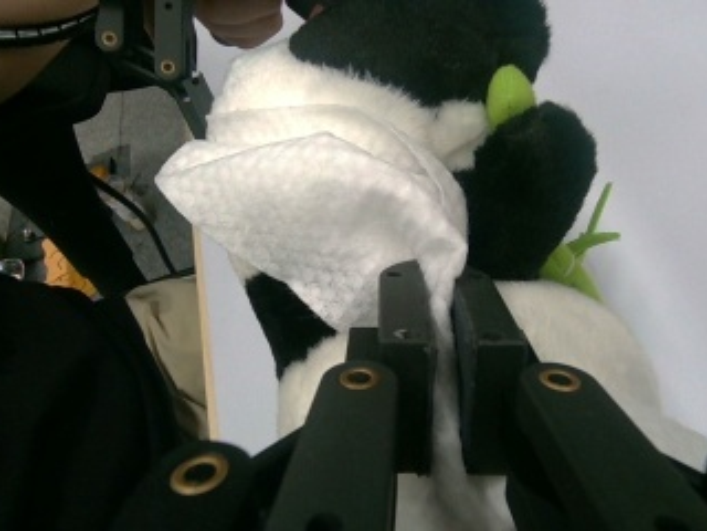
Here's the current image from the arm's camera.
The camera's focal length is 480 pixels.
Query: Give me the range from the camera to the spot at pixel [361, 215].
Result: Around 9.8 centimetres
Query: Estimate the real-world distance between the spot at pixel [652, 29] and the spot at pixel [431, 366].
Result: Around 37.1 centimetres
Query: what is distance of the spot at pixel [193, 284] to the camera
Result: Around 42.0 centimetres
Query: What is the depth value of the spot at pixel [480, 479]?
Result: Around 8.1 centimetres
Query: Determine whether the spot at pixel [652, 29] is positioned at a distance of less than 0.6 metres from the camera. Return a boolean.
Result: True
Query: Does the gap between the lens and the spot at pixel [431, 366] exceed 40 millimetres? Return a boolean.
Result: True
